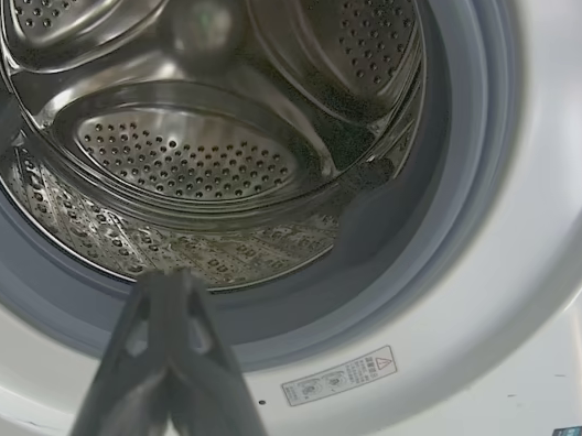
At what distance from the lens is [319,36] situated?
26.27 inches

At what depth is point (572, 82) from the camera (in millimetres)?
313

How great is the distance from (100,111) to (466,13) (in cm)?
51.6

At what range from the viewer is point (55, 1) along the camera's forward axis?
0.614 m

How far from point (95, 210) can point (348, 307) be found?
1.439 feet

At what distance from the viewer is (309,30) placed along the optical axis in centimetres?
66.1

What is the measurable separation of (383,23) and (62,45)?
378mm

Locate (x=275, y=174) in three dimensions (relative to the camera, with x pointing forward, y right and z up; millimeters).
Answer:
(765, -25, 58)

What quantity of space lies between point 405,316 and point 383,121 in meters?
0.393

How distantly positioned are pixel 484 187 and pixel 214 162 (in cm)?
46.2

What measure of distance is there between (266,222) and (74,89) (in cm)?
31.0

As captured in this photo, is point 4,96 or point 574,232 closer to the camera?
point 574,232

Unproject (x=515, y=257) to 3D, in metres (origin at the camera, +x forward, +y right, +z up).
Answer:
(0.362, 0.133, -0.025)

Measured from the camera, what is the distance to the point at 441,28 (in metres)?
0.293

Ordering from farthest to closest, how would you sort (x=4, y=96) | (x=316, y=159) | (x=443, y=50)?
(x=316, y=159), (x=4, y=96), (x=443, y=50)

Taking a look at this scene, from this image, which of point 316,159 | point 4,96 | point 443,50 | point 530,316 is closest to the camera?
point 443,50

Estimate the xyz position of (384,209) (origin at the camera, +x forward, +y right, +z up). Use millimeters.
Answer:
(392, 61, 5)

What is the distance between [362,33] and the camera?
0.672 meters

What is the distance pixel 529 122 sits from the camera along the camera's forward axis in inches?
12.68

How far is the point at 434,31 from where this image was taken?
29.9 cm

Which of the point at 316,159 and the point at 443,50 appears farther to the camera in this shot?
the point at 316,159

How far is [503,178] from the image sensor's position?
338 mm

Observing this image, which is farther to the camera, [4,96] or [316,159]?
[316,159]
